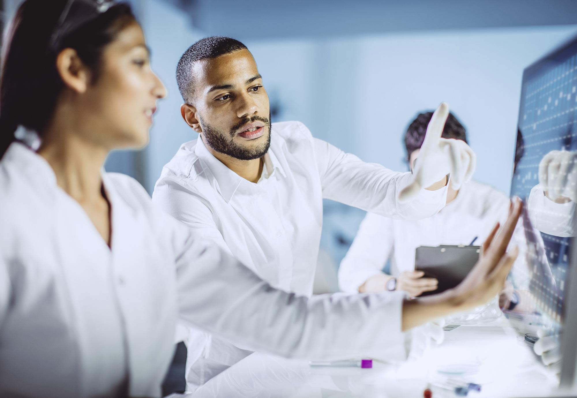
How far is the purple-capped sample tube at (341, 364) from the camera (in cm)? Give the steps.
Opposite edges: (310, 364), (373, 363)
Physical span ≈ 17.4 cm
Span in pixels = √((373 - 310)² + (364 - 363)²) = 63 px
Focal length ≈ 390 px
Distance = focal length · physical span / span in pixels = 390 · 17.4 / 63 = 107.7 cm
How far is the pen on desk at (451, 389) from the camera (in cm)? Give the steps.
Opposite edges: (430, 390), (468, 390)
Physical span ≈ 9.4 cm
Span in pixels = 468 - 430 = 38 px
Distance = focal length · physical span / span in pixels = 390 · 9.4 / 38 = 96.5 cm
